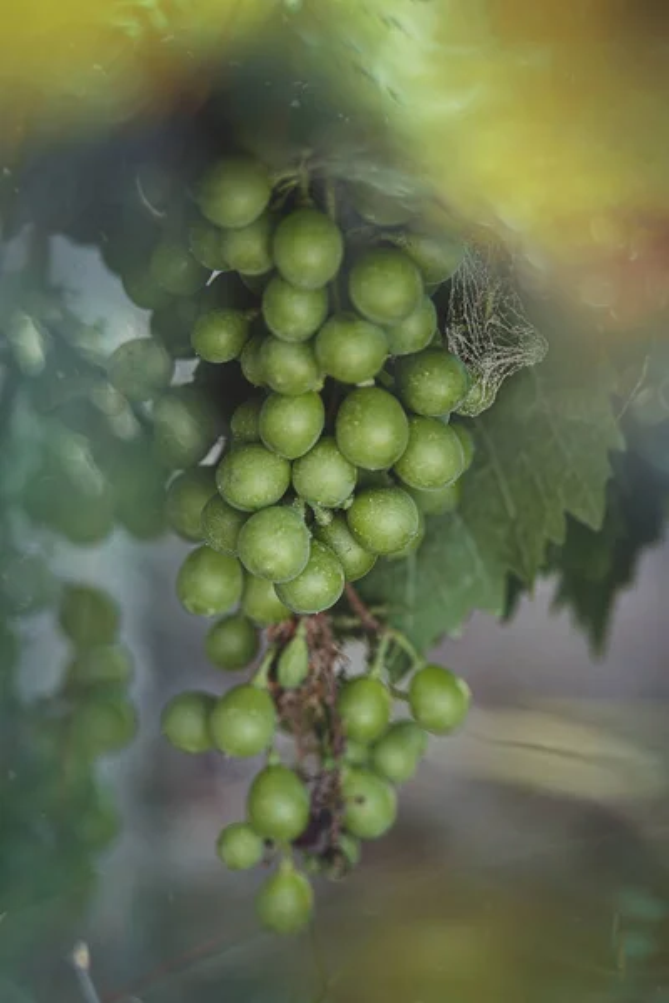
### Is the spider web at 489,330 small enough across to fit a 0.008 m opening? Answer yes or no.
no

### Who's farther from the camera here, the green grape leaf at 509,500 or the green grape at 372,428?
the green grape leaf

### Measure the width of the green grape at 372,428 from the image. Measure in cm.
about 1.7 cm

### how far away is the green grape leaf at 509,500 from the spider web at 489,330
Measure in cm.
about 8.4 cm

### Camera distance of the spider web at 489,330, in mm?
about 350 mm

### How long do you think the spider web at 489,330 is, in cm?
about 3.4 cm

